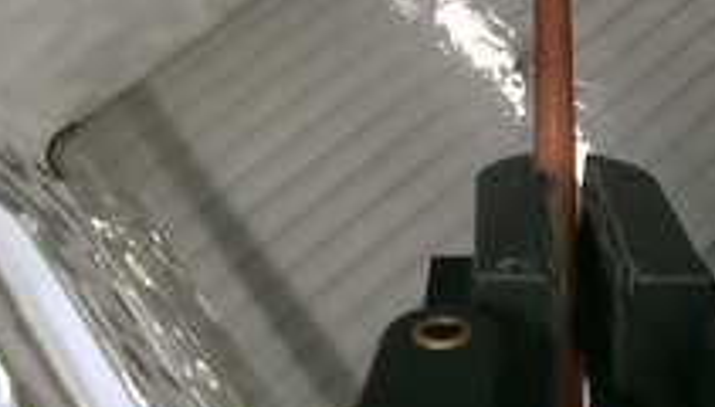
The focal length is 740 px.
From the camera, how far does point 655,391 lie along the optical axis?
0.07 meters

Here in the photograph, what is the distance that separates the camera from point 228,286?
215 millimetres

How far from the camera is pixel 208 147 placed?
0.23 meters

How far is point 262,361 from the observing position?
0.678 feet

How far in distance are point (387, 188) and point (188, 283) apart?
0.06 metres

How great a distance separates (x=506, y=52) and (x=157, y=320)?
0.407ft

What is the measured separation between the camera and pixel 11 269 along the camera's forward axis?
0.759 feet

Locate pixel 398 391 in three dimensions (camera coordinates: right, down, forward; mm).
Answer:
(4, 15, 62)

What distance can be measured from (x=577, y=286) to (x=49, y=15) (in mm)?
165

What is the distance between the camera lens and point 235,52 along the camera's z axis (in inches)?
9.24

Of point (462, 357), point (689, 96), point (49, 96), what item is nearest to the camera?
point (462, 357)

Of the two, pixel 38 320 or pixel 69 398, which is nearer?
pixel 69 398

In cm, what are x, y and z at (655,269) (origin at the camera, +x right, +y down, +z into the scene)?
(3.0, 0.7, 7.0)

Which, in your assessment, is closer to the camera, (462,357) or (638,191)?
(462,357)

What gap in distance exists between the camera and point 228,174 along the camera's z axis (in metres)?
0.22

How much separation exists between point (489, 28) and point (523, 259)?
6.18 inches

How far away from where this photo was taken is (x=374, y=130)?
0.715ft

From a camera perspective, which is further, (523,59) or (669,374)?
(523,59)

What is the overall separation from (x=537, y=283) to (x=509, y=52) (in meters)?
0.16

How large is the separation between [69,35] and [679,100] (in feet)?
0.56

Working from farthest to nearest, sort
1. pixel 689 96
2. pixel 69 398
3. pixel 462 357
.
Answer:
pixel 689 96 > pixel 69 398 > pixel 462 357

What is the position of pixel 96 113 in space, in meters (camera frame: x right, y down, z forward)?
(-0.078, -0.028, 0.239)

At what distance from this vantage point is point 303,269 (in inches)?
8.31
